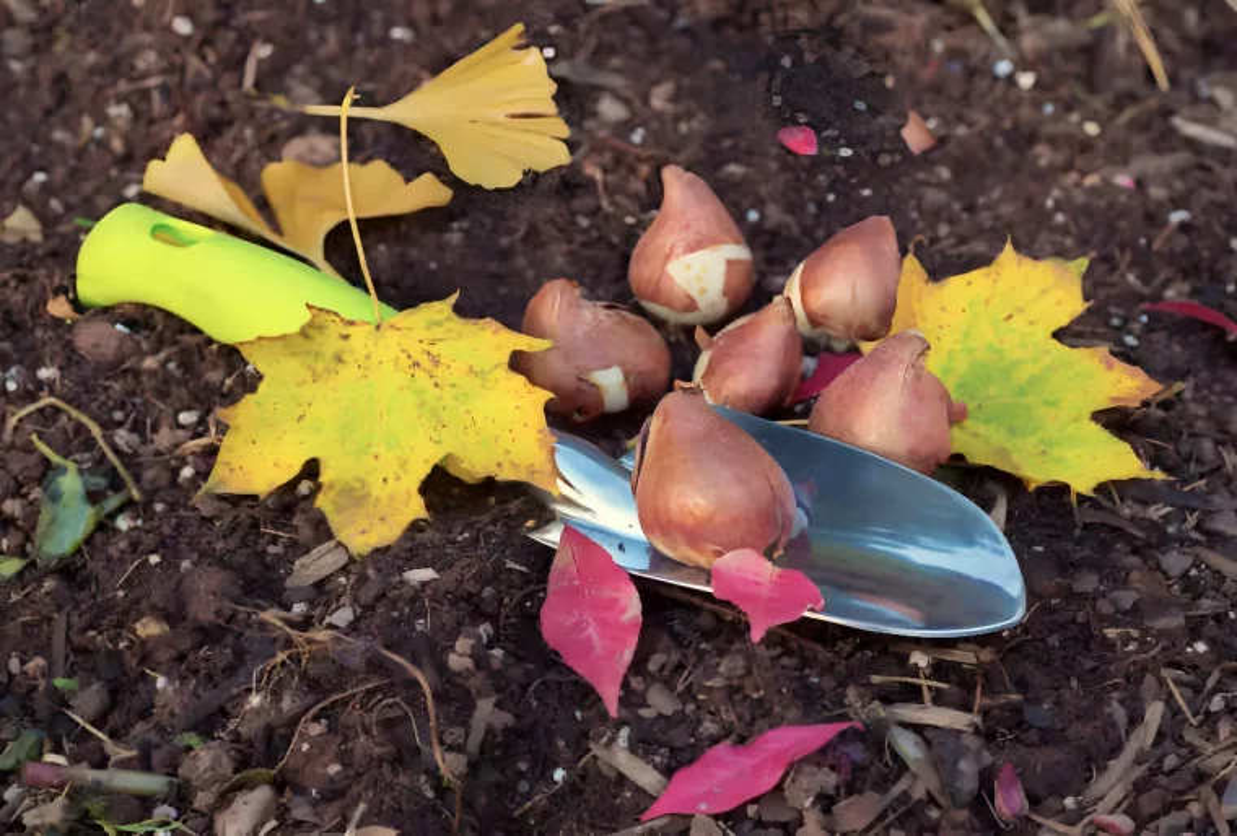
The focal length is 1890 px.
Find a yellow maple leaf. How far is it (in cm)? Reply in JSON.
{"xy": [384, 415], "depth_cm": 53.7}
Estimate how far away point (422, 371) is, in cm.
54.0
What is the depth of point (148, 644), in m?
0.528
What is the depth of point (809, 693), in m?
0.513
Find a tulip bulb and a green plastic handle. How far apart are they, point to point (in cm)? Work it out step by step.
Tulip bulb: at (708, 485), depth ≈ 50.6 cm
Green plastic handle: at (207, 278), depth ≈ 58.7 cm
Difference across the image ≈ 16.4 cm
Depth difference = 58.7 − 50.6 = 8.1 cm
Total distance = √(difference across the image² + depth difference²) = √(16.4² + 8.1²) = 18.3 cm
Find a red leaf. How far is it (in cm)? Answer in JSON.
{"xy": [741, 770], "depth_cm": 49.5}
